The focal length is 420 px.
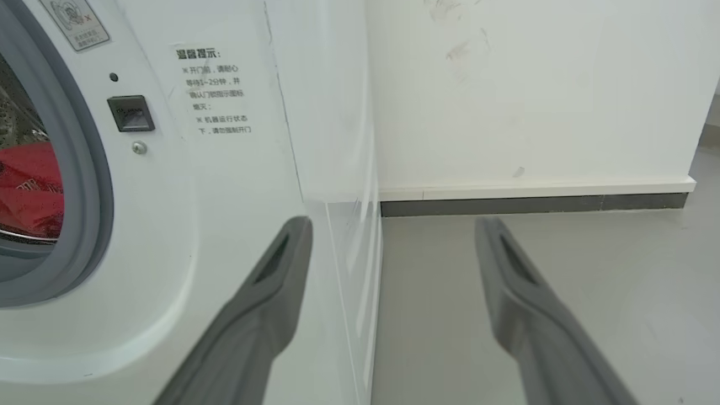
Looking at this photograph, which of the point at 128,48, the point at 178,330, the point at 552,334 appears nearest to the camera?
the point at 552,334

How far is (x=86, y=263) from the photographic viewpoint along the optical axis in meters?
0.34

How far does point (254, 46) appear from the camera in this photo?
0.697 ft

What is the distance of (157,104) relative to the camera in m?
0.26

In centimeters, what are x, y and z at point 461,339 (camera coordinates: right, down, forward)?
(16.5, 22.4, 67.1)

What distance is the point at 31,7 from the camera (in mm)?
234

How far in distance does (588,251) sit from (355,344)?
599 millimetres

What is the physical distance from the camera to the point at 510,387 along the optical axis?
0.59m

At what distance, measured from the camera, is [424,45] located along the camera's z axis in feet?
2.58

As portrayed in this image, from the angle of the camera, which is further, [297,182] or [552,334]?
[297,182]

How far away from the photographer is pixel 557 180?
2.908 ft

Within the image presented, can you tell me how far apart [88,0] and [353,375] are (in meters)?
0.36

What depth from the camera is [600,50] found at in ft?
2.45

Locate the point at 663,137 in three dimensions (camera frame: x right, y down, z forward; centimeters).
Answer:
(62.6, -13.5, 81.5)

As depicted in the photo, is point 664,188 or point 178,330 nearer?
point 178,330

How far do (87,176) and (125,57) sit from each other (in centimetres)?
9.3

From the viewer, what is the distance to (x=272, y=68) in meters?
0.22

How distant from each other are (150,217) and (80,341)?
18.5 cm

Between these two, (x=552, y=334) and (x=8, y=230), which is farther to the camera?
(x=8, y=230)

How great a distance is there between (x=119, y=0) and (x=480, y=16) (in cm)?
68.0

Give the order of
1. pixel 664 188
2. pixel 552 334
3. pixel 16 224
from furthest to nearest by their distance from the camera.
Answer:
pixel 664 188 > pixel 16 224 > pixel 552 334

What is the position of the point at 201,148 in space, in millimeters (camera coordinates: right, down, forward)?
(-91, -31, 247)

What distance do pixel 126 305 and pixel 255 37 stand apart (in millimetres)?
269
